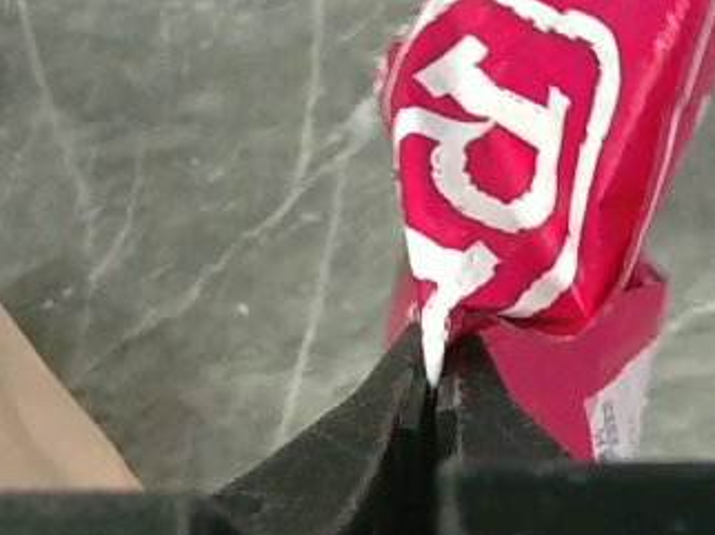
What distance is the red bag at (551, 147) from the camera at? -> 129mm
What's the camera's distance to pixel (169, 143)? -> 436mm
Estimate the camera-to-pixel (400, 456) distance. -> 93mm
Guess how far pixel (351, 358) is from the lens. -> 422mm
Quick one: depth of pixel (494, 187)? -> 130mm
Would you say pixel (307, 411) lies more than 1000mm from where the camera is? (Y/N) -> N
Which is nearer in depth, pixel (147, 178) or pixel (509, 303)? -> Pixel (509, 303)
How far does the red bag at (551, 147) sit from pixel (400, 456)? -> 58mm
